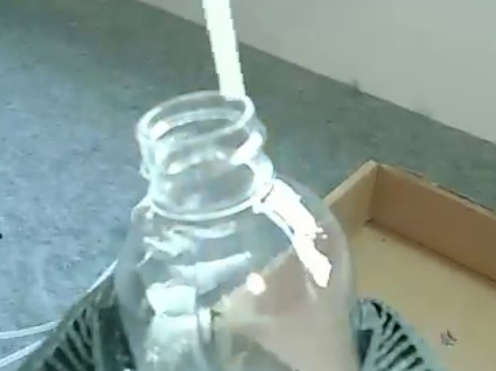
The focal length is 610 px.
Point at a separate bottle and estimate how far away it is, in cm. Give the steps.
Position in the image: (237, 274)
Edges: (120, 308), (352, 293)
Size in pixels = sqrt((352 - 120)^2 + (308 - 293)^2) = 232 px
True size ≈ 4.1 cm
Distance = focal length * true size / size in pixels = 610 * 4.1 / 232 = 10.8 cm
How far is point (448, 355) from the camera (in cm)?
29.5
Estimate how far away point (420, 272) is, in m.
0.339
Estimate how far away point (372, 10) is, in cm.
48.2
